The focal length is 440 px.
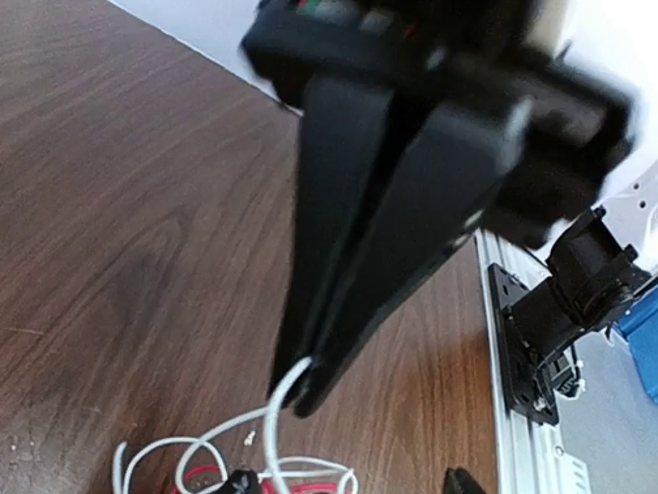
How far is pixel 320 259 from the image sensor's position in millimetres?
93

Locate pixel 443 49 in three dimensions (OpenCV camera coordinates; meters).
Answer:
(0.024, -0.043, 0.087)

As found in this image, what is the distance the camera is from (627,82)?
1.429 feet

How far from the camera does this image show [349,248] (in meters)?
0.09

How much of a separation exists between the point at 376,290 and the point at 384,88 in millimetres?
43

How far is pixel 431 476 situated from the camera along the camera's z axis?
0.790ft

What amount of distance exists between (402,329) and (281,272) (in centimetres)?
10.3

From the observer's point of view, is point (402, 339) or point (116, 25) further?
point (116, 25)

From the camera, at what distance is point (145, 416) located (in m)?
0.18

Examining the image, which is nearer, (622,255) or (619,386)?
(622,255)

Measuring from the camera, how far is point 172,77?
15.45 inches

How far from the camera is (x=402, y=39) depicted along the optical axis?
0.290 ft

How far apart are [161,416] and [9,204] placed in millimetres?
148

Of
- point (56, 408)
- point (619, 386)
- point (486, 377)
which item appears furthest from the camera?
point (619, 386)

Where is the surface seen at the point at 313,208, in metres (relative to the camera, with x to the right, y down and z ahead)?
(-0.003, -0.008, 0.093)

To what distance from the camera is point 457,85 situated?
0.09 metres

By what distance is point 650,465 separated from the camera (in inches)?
15.66

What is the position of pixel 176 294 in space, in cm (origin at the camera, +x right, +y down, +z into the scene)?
(-8.6, 2.6, 23.6)

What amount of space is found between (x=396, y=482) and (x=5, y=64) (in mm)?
418

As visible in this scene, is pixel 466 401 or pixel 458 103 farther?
pixel 466 401

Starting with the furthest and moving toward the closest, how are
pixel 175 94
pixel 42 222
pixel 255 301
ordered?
1. pixel 175 94
2. pixel 255 301
3. pixel 42 222

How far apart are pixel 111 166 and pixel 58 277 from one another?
0.10 meters

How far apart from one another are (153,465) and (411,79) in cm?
17.9
